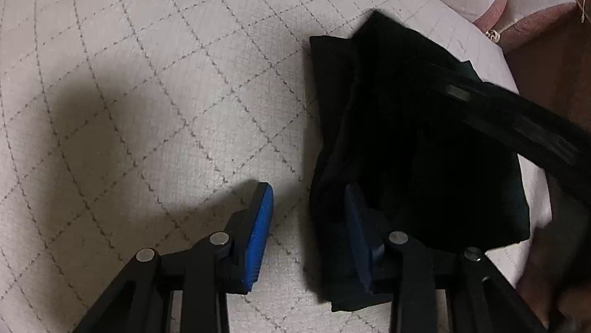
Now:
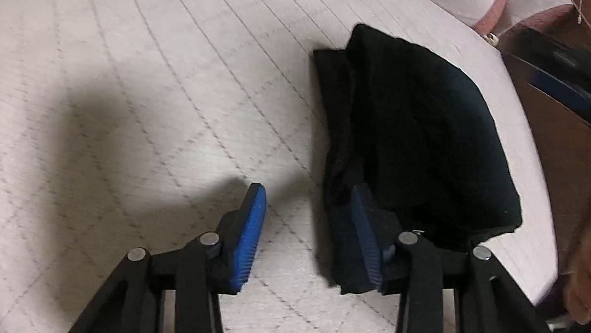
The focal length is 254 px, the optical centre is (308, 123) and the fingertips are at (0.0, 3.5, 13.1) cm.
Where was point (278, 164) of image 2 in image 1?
[263, 166]
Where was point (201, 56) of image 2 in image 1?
[181, 46]
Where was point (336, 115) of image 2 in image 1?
[332, 111]
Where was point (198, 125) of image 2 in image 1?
[174, 122]
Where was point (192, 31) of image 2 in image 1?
[174, 19]
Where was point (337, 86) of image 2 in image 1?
[335, 78]
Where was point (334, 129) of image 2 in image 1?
[328, 127]
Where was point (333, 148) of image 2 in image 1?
[326, 148]
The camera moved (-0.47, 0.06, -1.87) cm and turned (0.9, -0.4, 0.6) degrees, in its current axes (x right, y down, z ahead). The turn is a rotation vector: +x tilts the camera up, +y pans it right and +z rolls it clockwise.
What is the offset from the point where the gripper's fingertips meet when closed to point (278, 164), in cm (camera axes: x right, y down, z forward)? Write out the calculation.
In image 1: (263, 166)
Lens distortion: small
Without the rotation = (263, 166) rotated by (-0.9, 0.4, -0.6) degrees = (265, 171)
Parallax in x = 265 - 278 = -13 px
Pixels from centre = 265 - 308 = -43 px
Depth = (focal length * move right - pixels from centre * move ahead) / parallax = (254 * (-0.47) - (-43) * (-1.87)) / (-13) = (-119.38 - 80.41) / (-13) = -199.79 / (-13) = 15.4 cm
Right of the camera = (x - centre x) * depth / focal length = (278 - 308) * 15.4 / 254 = -1.8 cm
Down from the camera = (y - centre y) * depth / focal length = (164 - 123) * 15.4 / 254 = 2.5 cm
Offset = (right, down, depth) - fingertips = (-1.8, 2.5, 15.4) - (0.0, 3.5, 13.1) = (-1.8, -1.0, 2.3) cm
Would closing now pinch that exact spot? no
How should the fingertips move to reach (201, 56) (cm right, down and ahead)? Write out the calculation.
In image 1: (181, 46)
Lens distortion: too large to triangulate
Estimated depth: about 15.4 cm
Right of the camera: about -7.2 cm
Down from the camera: about -4.4 cm
Offset = (right, down, depth) - fingertips = (-7.2, -4.4, 15.4) - (0.0, 3.5, 13.1) = (-7.2, -7.9, 2.3) cm
Would closing now pinch that exact spot? no
